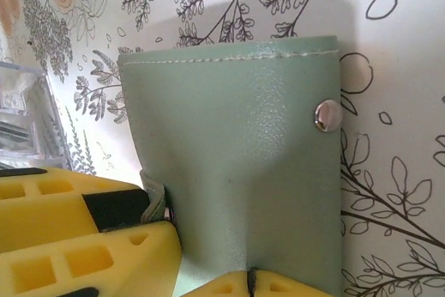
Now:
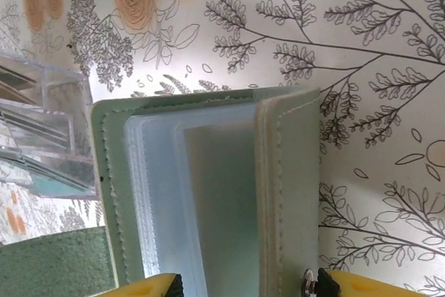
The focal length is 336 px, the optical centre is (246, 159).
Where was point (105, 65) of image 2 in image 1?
[55, 55]
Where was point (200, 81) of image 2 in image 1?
[119, 48]
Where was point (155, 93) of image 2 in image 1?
[91, 73]
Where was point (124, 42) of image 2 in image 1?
[62, 25]
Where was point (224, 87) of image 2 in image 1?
[137, 49]
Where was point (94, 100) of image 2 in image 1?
[55, 95]
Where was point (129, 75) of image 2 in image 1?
[71, 61]
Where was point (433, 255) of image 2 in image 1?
[366, 225]
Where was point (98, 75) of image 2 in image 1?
[52, 67]
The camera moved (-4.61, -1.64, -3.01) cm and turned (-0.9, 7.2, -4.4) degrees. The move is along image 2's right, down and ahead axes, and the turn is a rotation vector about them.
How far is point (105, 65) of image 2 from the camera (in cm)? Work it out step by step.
In image 1: (55, 55)
Lens distortion: small
Without the rotation = (55, 55) rotated by (0.9, -7.2, 4.4) degrees = (3, 23)
Parallax in x = 3 - 105 = -102 px
Pixels from centre = 3 - 246 = -243 px
Depth = (focal length * move right - pixels from centre * move ahead) / parallax = (336 * (-4.61) - (-243) * (-3.01)) / (-102) = (-1548.96 - 731.43) / (-102) = -2280.39 / (-102) = 22.4 cm
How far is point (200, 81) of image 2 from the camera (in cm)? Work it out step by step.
In image 1: (119, 48)
Lens distortion: small
Without the rotation = (119, 48) rotated by (0.9, -7.2, 4.4) degrees = (77, 24)
Parallax in x = 77 - 200 = -123 px
Pixels from centre = 77 - 246 = -169 px
Depth = (focal length * move right - pixels from centre * move ahead) / parallax = (336 * (-4.61) - (-169) * (-3.01)) / (-123) = (-1548.96 - 508.69) / (-123) = -2057.65 / (-123) = 16.7 cm
